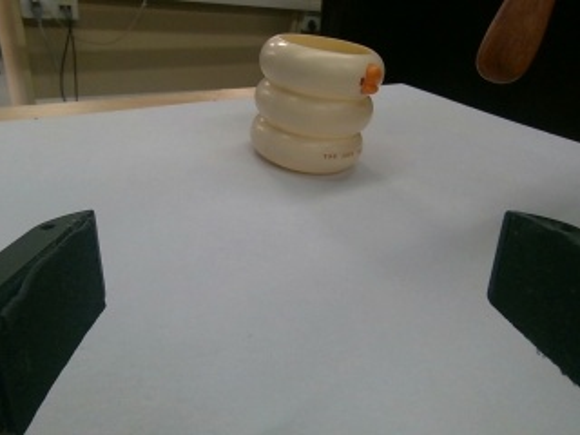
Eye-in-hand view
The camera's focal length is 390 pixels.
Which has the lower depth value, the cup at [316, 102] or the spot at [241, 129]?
the cup at [316, 102]
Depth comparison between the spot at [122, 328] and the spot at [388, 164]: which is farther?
the spot at [388, 164]
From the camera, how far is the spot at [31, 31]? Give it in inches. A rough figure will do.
around 49 inches
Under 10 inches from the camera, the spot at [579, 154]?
no
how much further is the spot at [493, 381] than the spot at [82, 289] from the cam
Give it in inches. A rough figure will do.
around 4 inches
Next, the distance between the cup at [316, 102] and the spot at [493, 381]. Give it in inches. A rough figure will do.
around 9 inches
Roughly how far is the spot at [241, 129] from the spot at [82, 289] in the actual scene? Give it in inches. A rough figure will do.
around 14 inches
